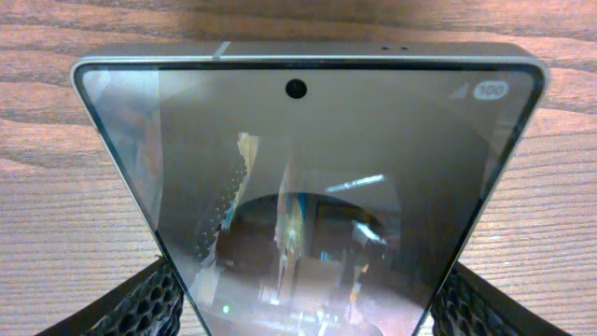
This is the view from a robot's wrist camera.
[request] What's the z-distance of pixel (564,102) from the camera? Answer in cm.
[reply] 13.6 centimeters.
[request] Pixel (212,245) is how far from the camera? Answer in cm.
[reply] 8.7 centimeters.
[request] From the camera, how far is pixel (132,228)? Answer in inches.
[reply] 5.7 inches.
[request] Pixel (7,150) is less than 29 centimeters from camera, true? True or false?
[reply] True.
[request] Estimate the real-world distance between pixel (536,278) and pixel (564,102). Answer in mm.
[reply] 93 millimeters.
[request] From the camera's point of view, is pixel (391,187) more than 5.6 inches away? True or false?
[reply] False.
